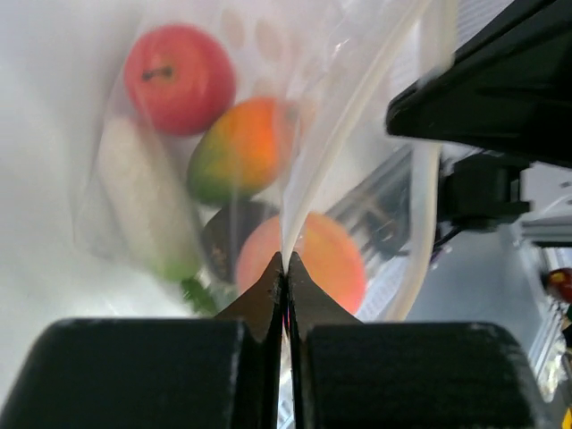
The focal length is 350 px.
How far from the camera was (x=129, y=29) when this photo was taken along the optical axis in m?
0.294

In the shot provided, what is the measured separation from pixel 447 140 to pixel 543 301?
82.6cm

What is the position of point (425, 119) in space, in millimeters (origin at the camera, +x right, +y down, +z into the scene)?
(57, -41, 146)

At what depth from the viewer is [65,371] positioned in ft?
0.105

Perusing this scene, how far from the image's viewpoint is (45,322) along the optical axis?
25.2 centimetres

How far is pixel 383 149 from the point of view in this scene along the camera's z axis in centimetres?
47.7

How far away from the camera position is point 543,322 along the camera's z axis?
0.767m

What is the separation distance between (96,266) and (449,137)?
0.862 feet

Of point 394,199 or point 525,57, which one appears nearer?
point 525,57

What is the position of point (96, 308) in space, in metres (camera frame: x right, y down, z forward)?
(-0.151, 0.072, 0.272)

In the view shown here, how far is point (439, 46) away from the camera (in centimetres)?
13.6

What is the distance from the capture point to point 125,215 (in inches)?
10.90

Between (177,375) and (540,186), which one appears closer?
(177,375)

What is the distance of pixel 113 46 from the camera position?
28.7cm

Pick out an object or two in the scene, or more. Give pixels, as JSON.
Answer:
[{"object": "bag", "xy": [344, 125]}, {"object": "white radish", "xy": [147, 210]}, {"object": "thick whitish zipper", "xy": [425, 188]}]

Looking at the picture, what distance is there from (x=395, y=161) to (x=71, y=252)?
40.0 cm

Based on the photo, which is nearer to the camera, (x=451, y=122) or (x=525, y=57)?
(x=525, y=57)

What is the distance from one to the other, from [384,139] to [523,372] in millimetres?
476
